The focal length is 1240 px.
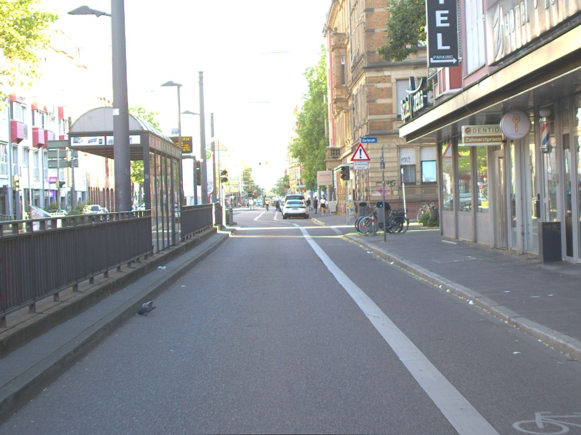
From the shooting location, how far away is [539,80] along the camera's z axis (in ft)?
66.8

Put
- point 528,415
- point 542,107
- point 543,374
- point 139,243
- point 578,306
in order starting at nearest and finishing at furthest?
point 528,415, point 543,374, point 578,306, point 139,243, point 542,107

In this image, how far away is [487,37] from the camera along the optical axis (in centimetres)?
2768

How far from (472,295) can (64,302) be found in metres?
6.74

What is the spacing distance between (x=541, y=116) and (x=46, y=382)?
16.8 m

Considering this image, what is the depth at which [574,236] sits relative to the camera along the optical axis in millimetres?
22676

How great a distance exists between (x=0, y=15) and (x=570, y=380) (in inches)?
2073

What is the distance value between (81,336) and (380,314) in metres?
4.95

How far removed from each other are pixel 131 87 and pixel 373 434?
15582 millimetres

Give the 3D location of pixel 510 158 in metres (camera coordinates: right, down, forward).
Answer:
(4.96, -1.31, 28.08)

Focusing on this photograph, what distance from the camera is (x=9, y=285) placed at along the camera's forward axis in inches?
447

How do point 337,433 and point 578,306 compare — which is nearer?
point 337,433

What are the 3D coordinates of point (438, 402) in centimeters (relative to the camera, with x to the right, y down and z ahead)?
(110, 137, 927)

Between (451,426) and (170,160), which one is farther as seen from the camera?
(170,160)

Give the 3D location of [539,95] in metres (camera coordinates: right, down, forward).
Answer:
(4.88, -2.37, 24.39)

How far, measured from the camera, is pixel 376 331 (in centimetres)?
1419

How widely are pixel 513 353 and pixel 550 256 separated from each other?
1305 centimetres

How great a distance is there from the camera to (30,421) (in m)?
8.61

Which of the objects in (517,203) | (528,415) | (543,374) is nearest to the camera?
(528,415)

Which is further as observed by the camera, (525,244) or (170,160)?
(170,160)

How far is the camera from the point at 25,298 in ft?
39.6

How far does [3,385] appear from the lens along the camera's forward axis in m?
9.38

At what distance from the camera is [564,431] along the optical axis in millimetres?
8014
